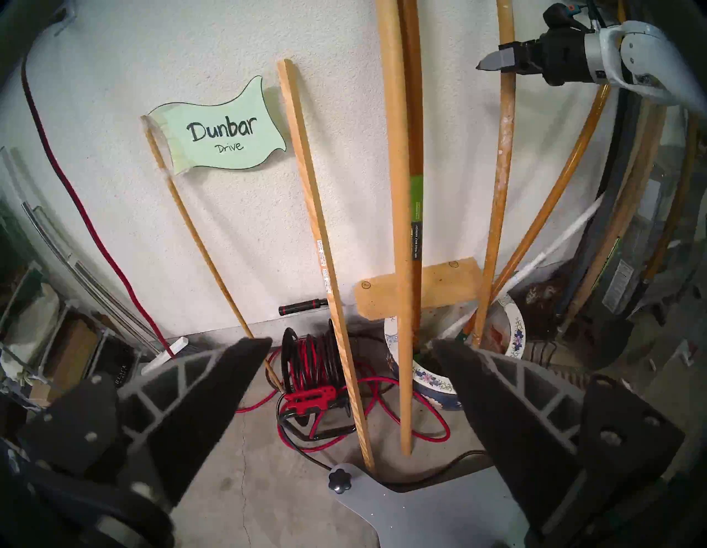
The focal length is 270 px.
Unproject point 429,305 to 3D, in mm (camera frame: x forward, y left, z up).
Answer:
(733, -213, -84)

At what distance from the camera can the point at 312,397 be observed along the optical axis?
63.7 centimetres

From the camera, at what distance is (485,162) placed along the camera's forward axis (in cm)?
58.4

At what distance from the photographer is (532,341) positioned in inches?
33.06

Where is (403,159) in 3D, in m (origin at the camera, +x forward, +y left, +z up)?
(0.396, -0.078, 0.176)

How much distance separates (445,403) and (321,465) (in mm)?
421

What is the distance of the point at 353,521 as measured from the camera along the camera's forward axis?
0.667 meters

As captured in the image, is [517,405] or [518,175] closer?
[517,405]

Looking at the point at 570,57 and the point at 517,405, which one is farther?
the point at 570,57

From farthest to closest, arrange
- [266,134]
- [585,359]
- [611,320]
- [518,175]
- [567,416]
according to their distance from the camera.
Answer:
[585,359], [611,320], [518,175], [266,134], [567,416]

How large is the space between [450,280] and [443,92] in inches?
19.29

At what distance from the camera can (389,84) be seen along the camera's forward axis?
0.350 metres

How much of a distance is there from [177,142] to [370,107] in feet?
1.231

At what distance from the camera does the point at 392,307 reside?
0.752 metres

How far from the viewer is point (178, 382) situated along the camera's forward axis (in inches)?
2.83

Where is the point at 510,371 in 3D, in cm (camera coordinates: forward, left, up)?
(7.9, -5.0, -3.0)

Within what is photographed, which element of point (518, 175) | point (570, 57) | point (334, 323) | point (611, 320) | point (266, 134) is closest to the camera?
point (570, 57)

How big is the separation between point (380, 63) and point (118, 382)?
4.068 feet

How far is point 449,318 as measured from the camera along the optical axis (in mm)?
829

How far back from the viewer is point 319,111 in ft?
1.537

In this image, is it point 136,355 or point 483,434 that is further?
point 136,355

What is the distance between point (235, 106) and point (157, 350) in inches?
36.49

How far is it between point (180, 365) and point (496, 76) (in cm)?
64.6
